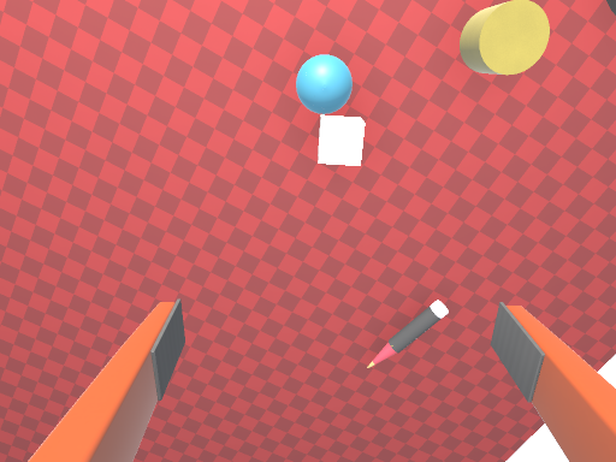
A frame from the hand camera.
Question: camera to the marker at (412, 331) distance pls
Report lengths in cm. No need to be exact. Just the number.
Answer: 41

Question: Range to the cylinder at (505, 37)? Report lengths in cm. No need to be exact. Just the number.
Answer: 29

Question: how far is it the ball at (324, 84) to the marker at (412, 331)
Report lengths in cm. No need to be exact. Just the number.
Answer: 25

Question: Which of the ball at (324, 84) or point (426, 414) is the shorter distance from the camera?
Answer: ball at (324, 84)

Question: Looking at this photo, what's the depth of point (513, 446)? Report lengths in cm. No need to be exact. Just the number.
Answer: 49

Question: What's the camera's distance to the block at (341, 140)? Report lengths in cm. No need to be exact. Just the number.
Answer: 33

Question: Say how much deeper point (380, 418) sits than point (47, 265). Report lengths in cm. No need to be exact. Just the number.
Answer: 7

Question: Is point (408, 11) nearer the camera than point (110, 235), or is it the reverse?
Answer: point (408, 11)

